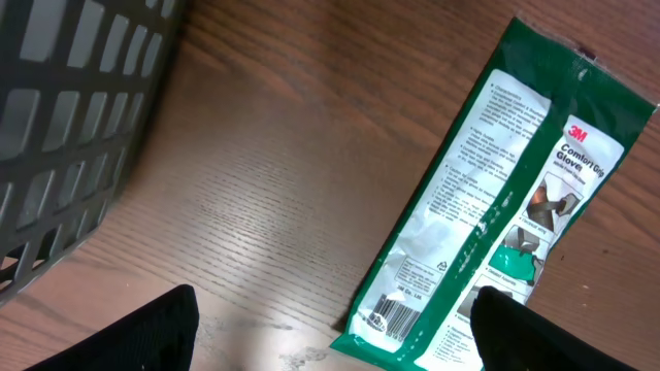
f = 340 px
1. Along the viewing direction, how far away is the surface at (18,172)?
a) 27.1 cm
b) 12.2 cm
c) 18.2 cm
b
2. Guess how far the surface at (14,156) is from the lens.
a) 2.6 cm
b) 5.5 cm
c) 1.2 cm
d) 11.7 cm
d
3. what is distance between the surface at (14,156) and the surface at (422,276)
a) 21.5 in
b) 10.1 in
b
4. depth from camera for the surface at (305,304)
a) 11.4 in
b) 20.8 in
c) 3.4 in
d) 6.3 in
a
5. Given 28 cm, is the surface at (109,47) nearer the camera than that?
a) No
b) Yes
b
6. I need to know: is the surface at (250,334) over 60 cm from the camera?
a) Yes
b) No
b
